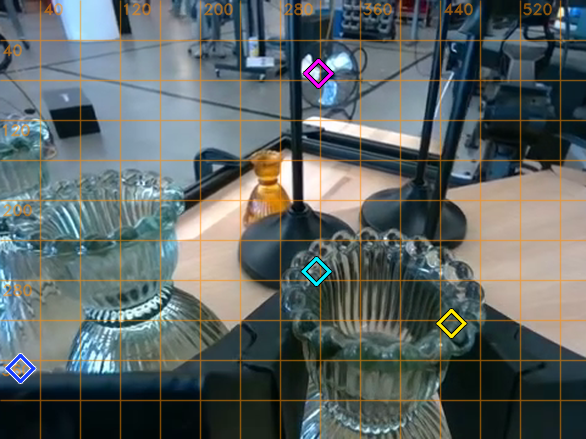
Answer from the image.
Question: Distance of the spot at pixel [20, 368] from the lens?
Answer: about 16.0 cm

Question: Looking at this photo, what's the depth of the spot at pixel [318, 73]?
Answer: about 352.3 cm

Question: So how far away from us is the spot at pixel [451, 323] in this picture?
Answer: about 7.6 cm

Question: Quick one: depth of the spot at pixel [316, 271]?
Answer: about 10.1 cm

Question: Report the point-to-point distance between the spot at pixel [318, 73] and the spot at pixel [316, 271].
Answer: about 367.3 cm

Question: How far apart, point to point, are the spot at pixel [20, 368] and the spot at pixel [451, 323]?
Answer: about 16.3 cm

